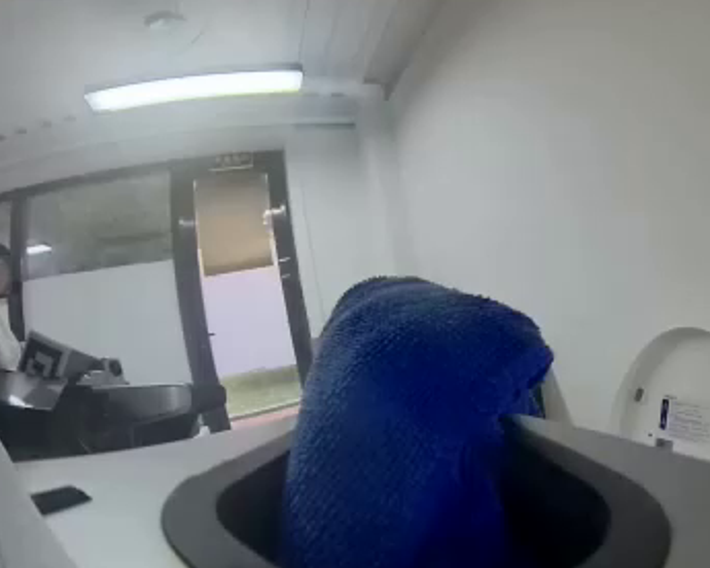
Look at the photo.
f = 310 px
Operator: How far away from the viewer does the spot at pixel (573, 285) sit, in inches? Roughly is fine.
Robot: about 39 inches
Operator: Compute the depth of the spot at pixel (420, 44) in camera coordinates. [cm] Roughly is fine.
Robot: about 169 centimetres
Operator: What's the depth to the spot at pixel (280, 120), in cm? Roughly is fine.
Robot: about 238 centimetres
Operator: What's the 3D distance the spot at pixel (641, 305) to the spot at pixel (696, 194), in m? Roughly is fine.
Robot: about 0.39 metres
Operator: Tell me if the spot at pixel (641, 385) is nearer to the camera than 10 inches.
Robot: no
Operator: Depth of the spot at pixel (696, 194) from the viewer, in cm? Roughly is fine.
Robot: about 50 centimetres
